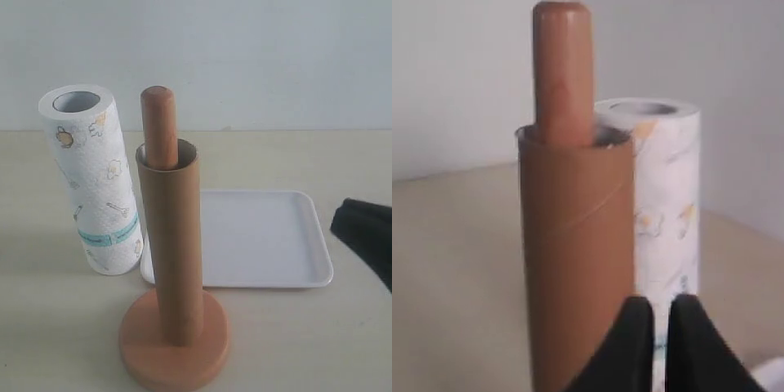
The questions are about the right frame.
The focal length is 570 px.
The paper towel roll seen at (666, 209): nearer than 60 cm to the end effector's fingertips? yes
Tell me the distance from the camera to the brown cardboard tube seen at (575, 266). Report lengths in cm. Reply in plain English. Approximately 24.0 cm.
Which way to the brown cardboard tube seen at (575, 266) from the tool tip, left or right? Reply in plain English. Left, as far as I can tell.
